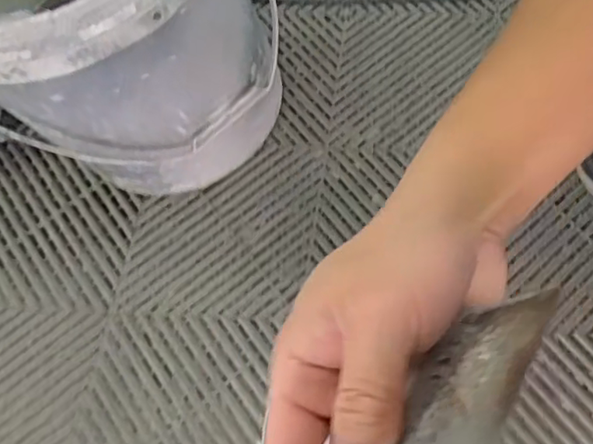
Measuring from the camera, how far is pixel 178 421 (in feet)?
2.205

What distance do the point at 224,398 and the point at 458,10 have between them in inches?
20.88

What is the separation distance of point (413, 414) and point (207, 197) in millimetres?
573

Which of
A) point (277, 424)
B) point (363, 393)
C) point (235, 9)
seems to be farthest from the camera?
point (235, 9)

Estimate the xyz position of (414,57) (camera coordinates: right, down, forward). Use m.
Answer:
(0.151, -0.211, 0.754)

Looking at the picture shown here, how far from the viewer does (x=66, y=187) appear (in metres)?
0.791

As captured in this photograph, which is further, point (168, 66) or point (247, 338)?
point (247, 338)

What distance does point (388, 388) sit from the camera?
196mm

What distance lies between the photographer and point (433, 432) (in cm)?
18.8

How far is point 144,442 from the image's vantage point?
0.673 m

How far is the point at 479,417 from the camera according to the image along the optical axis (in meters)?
0.174

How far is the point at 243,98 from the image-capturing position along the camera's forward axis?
635 millimetres

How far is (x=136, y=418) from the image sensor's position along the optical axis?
2.247 ft

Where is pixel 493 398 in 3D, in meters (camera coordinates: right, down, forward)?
(0.056, 0.049, 0.173)

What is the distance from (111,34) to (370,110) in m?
0.351

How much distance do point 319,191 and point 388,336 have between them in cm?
52.9

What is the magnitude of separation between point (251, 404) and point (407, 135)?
0.331 m

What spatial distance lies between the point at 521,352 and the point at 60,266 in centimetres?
66.5

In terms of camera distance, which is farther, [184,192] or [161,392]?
[184,192]

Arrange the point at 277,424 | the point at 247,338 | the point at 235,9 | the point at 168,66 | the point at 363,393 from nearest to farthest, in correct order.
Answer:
the point at 363,393 → the point at 277,424 → the point at 168,66 → the point at 235,9 → the point at 247,338

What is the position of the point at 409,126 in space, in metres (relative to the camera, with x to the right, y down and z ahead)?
(0.136, -0.115, 0.722)

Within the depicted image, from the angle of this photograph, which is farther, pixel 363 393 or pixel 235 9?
pixel 235 9

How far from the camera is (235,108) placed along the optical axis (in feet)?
2.079
